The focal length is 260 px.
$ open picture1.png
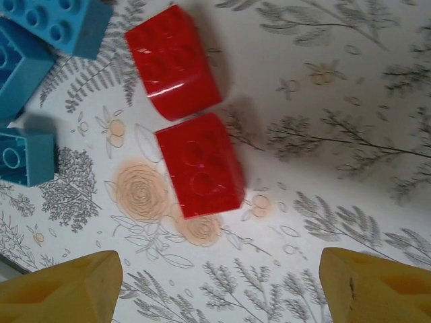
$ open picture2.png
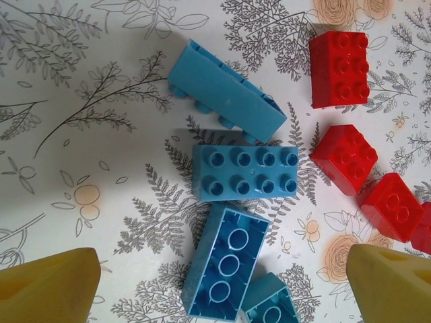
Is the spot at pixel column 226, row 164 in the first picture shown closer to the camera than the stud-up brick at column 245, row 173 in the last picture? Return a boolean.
true
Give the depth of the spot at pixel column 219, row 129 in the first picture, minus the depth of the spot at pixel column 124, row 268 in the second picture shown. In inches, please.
-1.1
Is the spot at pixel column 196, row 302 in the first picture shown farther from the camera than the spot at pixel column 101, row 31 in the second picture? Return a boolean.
true
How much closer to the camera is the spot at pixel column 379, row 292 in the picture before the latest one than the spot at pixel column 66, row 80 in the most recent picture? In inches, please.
2.9
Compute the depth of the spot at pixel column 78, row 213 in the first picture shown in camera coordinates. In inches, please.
7.3
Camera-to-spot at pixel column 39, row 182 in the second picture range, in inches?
5.3
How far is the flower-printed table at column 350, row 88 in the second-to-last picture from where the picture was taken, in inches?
4.9
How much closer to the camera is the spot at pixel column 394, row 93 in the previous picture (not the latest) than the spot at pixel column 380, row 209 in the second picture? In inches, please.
2.6
